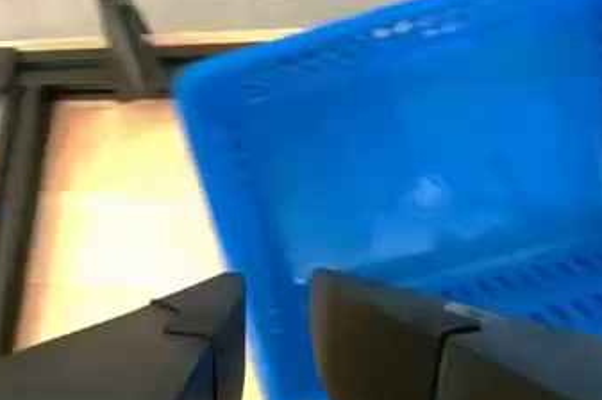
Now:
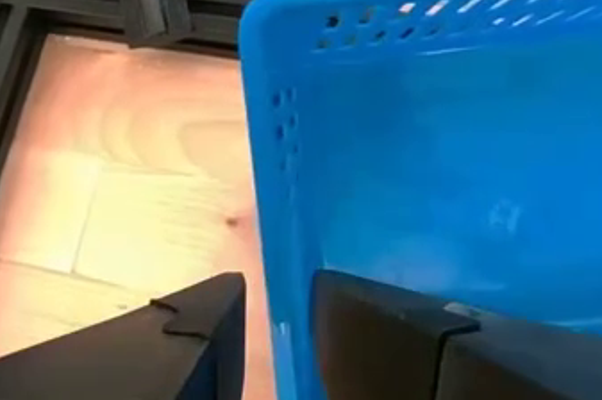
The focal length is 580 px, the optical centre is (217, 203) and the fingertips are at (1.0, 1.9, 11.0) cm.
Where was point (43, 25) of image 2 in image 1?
[53, 95]
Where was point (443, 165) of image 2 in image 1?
[363, 161]
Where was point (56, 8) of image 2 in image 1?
[60, 82]
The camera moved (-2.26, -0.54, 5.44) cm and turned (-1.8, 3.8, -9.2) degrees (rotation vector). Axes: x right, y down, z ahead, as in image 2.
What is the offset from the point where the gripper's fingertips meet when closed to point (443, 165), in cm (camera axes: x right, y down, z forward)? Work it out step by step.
In image 1: (363, 161)
Lens distortion: small
Without the rotation = (363, 161) rotated by (1.8, -3.8, 9.2) degrees = (329, 164)
Parallax in x = 329 - 443 = -114 px
Pixels from centre = 329 - 217 = 112 px
Depth = (focal length * move right - pixels from centre * move ahead) / parallax = (580 * (-2.26) - 112 * 5.44) / (-114) = (-1310.8 - 609.28) / (-114) = -1920.08 / (-114) = 16.8 cm
Right of the camera = (x - centre x) * depth / focal length = (443 - 217) * 16.8 / 580 = 6.5 cm
Down from the camera = (y - centre y) * depth / focal length = (165 - 203) * 16.8 / 580 = -1.1 cm
Offset = (right, down, depth) - fingertips = (6.5, -1.1, 16.8) - (1.0, 1.9, 11.0) = (5.5, -3.0, 5.8) cm
If I closed now, would that point be between the fingertips? no
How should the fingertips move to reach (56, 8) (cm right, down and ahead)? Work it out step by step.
In image 1: (60, 82)
Lens distortion: small
Without the rotation = (60, 82) rotated by (1.8, -3.8, 9.2) degrees = (40, 33)
Parallax in y = 33 - 8 = 25 px
Pixels from centre = 33 - 203 = -170 px
Depth = (focal length * move down - pixels from centre * move ahead) / parallax = (580 * (-0.54) - (-170) * 5.44) / 25 = (-313.2 - (-924.8)) / 25 = 611.6 / 25 = 24.5 cm
Right of the camera = (x - centre x) * depth / focal length = (56 - 217) * 24.5 / 580 = -6.8 cm
Down from the camera = (y - centre y) * depth / focal length = (8 - 203) * 24.5 / 580 = -8.2 cm
Offset = (right, down, depth) - fingertips = (-6.8, -8.2, 24.5) - (1.0, 1.9, 11.0) = (-7.8, -10.1, 13.5) cm
If I closed now, would that point be between the fingertips? no
